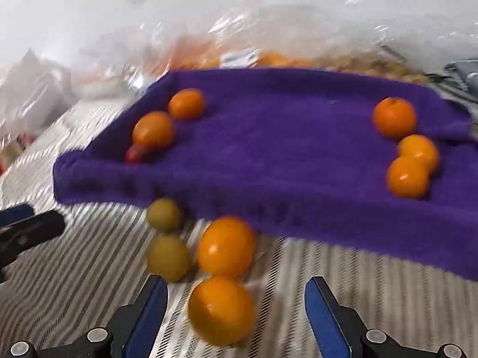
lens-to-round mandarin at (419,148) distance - 175 mm
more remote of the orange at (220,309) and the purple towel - The purple towel
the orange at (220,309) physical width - 31 mm
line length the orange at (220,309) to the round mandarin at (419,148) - 181 mm
